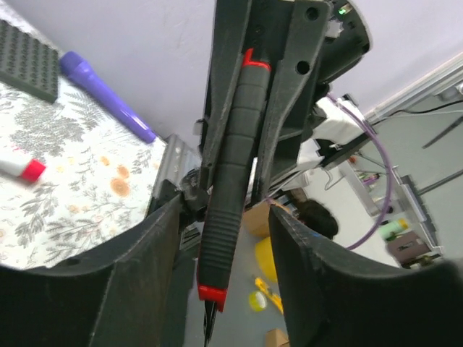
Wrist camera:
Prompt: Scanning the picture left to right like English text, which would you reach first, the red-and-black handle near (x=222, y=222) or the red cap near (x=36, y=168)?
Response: the red cap

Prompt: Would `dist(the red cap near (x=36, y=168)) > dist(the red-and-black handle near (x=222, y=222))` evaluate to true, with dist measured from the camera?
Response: yes

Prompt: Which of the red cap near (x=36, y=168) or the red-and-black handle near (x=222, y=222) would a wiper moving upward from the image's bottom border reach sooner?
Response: the red-and-black handle

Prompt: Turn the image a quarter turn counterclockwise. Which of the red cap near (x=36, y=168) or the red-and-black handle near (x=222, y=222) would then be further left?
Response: the red cap

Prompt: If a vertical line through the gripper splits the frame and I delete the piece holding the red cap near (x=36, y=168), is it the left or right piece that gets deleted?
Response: left

